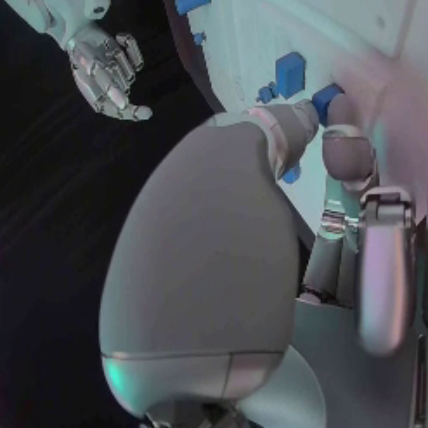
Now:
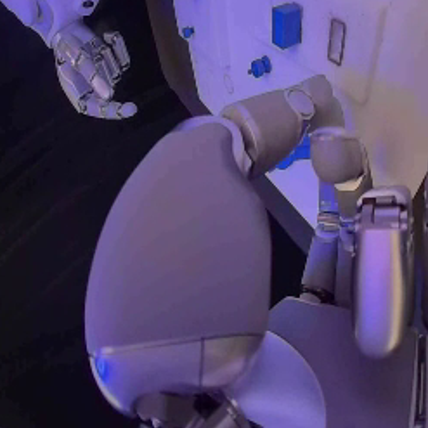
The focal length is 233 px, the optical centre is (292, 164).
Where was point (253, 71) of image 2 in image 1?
[261, 99]
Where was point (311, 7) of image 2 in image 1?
[314, 62]
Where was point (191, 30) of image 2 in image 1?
[203, 36]
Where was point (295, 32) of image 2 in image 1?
[298, 82]
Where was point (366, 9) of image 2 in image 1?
[365, 86]
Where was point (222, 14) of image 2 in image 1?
[232, 31]
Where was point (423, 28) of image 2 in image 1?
[419, 115]
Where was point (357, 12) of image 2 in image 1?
[357, 85]
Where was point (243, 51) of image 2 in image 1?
[252, 71]
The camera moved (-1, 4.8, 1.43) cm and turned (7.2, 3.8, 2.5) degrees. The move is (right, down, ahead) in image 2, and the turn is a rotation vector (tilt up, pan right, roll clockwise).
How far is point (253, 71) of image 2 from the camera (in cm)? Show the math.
Match in image 1: (261, 99)
Lens distortion: too large to triangulate
Estimated depth ~ 20.7 cm
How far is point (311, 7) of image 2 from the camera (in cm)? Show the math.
Match in image 1: (314, 62)
Lens distortion: too large to triangulate
Estimated depth ~ 14.0 cm
